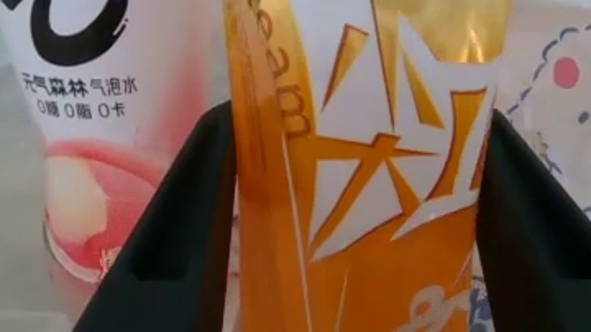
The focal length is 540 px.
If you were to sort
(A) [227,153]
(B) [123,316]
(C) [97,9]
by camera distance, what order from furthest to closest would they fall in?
(C) [97,9] > (A) [227,153] > (B) [123,316]

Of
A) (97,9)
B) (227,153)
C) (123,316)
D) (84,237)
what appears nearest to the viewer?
(123,316)

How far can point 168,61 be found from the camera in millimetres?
155

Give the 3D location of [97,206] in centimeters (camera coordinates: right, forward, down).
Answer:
(-6.2, 17.0, 1.3)

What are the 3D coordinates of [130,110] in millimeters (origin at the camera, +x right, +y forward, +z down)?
(-48, 157, -16)

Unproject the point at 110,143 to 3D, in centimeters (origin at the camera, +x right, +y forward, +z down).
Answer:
(-5.5, 16.1, -0.7)

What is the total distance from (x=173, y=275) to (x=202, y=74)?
0.098 m

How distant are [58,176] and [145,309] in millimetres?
109

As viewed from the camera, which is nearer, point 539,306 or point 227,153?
point 539,306

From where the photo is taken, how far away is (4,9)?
0.465 ft

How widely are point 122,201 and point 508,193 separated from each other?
118 mm

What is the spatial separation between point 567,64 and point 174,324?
0.173 m

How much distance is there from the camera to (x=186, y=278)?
0.264ft

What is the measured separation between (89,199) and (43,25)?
0.182 ft

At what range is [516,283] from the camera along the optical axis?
0.089 metres

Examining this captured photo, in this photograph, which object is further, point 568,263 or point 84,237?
point 84,237

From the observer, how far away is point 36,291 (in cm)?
21.9

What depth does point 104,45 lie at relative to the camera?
14.4 centimetres

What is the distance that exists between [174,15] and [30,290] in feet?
0.444

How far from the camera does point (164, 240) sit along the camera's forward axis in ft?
0.290

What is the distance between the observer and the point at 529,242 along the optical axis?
0.285 ft

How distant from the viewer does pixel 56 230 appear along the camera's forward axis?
0.589 feet
